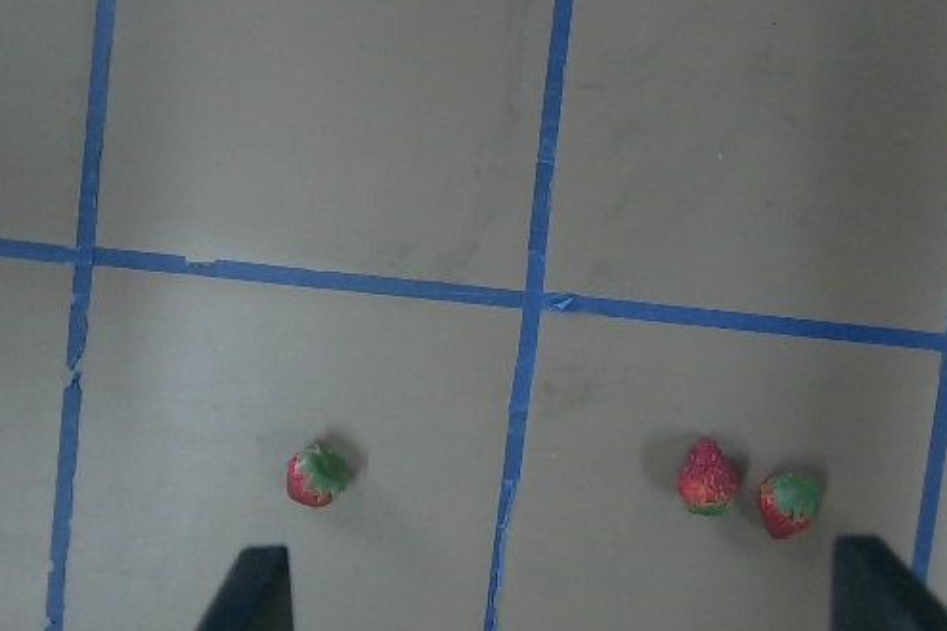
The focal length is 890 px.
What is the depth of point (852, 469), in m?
0.503
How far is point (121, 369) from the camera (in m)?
0.486
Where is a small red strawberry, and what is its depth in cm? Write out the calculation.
Location: (318, 473)
Edges: (293, 499), (337, 454)
Size in pixels = sqrt((337 - 293)^2 + (499 - 454)^2) = 63 px
True size: about 3.2 cm
Distance = focal length * true size / size in pixels = 890 * 3.2 / 63 = 45.2 cm
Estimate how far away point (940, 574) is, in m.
0.508
